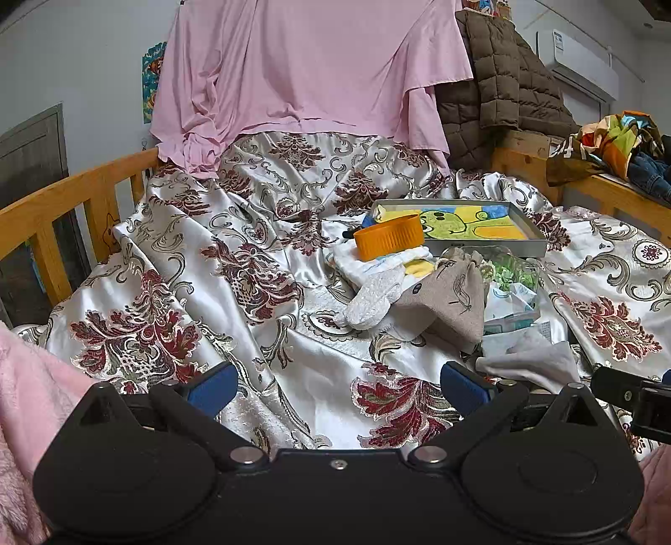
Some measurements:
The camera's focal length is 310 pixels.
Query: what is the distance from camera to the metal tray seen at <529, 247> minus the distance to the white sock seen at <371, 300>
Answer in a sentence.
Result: In this image, the metal tray seen at <529, 247> is behind the white sock seen at <371, 300> by roughly 16.8 centimetres.
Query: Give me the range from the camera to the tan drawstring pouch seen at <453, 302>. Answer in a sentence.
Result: The z-distance from the camera to the tan drawstring pouch seen at <453, 302> is 30.0 centimetres.
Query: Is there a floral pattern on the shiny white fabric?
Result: Yes, the shiny white fabric has a floral pattern.
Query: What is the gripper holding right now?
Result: Nothing.
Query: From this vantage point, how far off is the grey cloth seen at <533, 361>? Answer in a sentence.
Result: The grey cloth seen at <533, 361> has a depth from the camera of 23.9 centimetres.
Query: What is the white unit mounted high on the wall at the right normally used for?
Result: It is an air conditioner, normally used to cool or heat a room.
